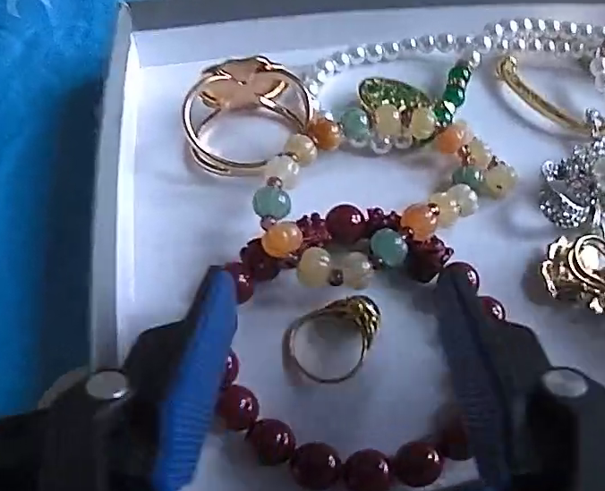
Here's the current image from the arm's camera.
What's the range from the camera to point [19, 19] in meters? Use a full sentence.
The range from the camera to point [19, 19] is 0.225 m.
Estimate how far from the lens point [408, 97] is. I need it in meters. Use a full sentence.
Seen from the camera, point [408, 97] lies at a depth of 0.184 m.
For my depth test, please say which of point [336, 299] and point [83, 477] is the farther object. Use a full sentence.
Depth comparison of point [336, 299] and point [83, 477]: the farther is point [336, 299].
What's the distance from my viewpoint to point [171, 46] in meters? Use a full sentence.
From where the picture was taken, point [171, 46] is about 0.196 m away.
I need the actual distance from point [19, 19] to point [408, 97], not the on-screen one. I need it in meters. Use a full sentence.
The direct distance between point [19, 19] and point [408, 97] works out to 0.188 m.
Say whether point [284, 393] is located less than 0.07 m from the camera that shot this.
no
